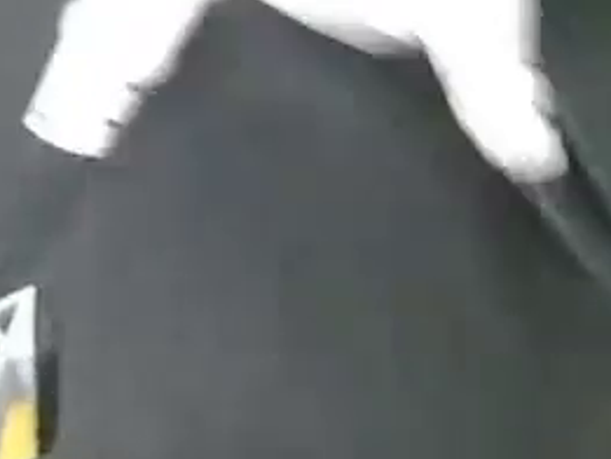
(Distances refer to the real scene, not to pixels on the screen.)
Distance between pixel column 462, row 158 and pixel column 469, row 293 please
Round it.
2 centimetres

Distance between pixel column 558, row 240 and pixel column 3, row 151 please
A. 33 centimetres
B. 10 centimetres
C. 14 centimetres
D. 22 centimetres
B

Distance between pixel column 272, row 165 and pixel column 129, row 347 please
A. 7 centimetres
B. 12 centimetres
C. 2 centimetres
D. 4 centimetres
D

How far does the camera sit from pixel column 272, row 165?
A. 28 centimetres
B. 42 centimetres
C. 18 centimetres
C

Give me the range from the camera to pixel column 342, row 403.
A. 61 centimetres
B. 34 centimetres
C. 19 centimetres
C

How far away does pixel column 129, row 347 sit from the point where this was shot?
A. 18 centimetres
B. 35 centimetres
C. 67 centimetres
A

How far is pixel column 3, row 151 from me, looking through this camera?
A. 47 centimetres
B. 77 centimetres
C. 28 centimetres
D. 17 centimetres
D

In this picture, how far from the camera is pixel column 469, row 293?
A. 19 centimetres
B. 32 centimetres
A

